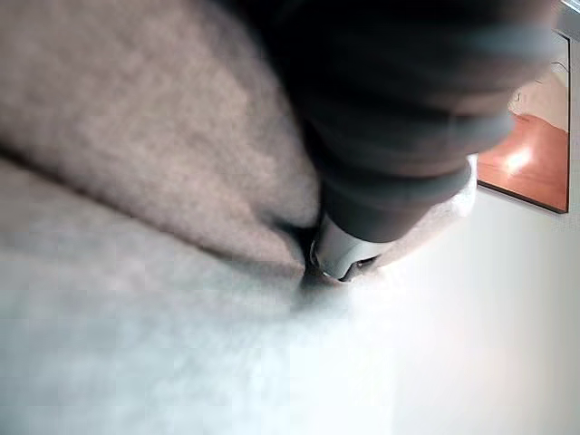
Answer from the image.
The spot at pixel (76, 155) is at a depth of 5.3 centimetres.
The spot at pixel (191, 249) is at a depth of 7.4 centimetres.
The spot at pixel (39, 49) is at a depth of 4.1 centimetres.
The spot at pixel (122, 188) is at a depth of 6.0 centimetres.
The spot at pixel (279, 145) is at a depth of 7.2 centimetres.
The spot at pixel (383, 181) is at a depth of 5.4 centimetres.
